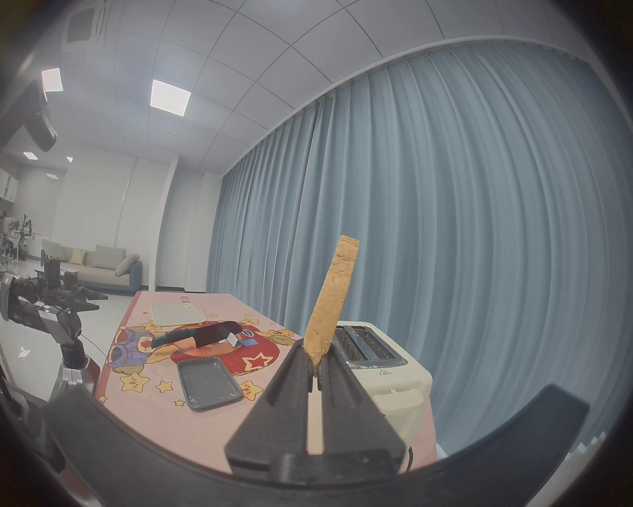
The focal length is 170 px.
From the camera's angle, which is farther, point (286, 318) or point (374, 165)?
point (286, 318)

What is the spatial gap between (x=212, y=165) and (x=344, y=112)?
126.48 inches

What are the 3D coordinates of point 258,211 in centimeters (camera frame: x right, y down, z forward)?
(-70.5, -51.3, 200.5)

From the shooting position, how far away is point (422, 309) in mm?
755

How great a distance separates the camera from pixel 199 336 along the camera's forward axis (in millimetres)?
388

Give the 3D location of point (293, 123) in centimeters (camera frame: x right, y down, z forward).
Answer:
(-28.7, -161.5, 181.1)

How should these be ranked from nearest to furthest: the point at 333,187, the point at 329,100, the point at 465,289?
the point at 465,289
the point at 333,187
the point at 329,100

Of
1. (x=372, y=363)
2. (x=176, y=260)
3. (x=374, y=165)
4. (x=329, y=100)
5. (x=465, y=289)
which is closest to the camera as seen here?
(x=372, y=363)

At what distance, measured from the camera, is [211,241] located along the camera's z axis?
3.529 m

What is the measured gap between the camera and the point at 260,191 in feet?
6.716

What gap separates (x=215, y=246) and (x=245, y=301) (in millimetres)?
1953

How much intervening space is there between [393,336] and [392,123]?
134.9 cm

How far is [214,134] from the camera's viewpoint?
215.2 cm

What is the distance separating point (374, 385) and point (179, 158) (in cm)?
446.2

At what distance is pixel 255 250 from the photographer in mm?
1909

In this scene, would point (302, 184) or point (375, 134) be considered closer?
point (375, 134)

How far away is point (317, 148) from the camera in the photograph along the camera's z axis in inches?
55.25

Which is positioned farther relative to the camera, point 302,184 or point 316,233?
point 302,184

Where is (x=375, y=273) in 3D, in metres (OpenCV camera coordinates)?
(0.339, 0.118, 0.957)

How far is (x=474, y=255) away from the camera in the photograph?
62.7 centimetres

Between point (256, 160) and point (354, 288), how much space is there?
2397 mm

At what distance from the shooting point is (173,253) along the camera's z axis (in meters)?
3.055

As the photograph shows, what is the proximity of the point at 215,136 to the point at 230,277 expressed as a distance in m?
2.310
